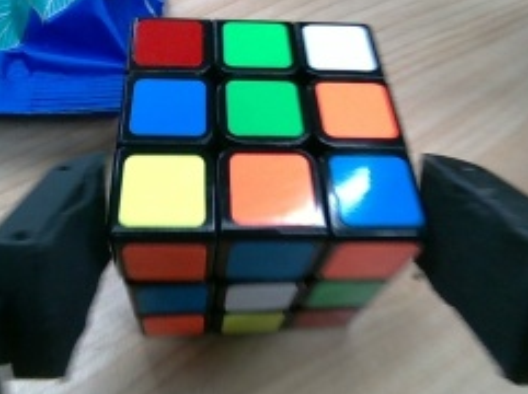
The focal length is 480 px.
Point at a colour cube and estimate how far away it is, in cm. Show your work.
Position in the image: (268, 215)
Edge pixels: (112, 176), (412, 176)
Size in pixels = 412 - 112 = 300 px
True size: about 4.8 cm
Distance from the camera = focal length * true size / size in pixels = 480 * 4.8 / 300 = 7.7 cm
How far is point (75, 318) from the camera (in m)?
0.075
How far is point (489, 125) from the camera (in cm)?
17.0
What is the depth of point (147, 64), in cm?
8.7
